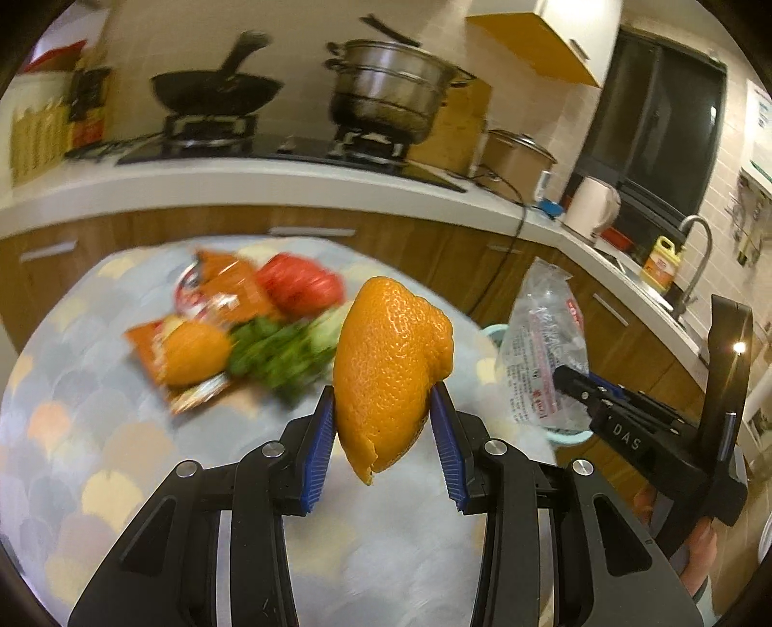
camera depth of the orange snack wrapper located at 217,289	22.3 cm.
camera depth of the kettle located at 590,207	81.1 cm.
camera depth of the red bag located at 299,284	26.2 cm.
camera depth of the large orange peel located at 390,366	10.5 cm.
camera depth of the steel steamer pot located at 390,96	53.2 cm.
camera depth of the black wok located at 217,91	34.5 cm.
